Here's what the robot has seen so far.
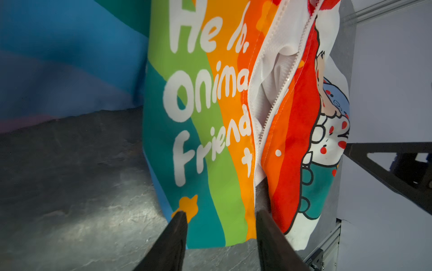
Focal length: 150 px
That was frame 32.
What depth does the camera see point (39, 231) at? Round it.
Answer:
About 10 cm
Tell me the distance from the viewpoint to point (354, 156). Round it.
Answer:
About 18 cm
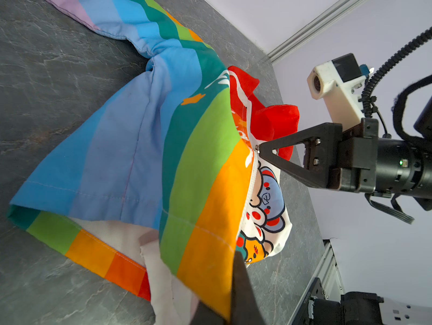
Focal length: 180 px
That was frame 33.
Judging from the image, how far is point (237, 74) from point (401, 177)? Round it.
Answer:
About 28 cm
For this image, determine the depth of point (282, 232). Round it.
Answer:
About 26 cm
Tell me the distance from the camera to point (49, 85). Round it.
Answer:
About 18 cm
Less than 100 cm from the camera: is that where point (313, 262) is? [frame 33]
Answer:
Yes
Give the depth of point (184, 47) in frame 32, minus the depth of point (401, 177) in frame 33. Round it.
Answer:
-9 cm
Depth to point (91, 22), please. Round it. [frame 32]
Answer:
About 8 cm
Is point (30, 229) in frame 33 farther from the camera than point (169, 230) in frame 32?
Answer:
Yes
